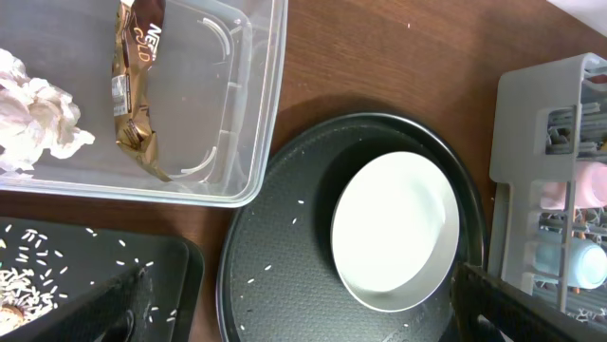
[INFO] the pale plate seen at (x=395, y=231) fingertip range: 12.2 inches
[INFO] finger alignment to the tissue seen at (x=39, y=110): left 7.1 inches and up 0.7 inches
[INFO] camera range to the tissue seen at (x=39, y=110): 8.2 inches
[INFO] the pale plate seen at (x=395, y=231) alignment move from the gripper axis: right 4.4 inches and down 6.3 inches
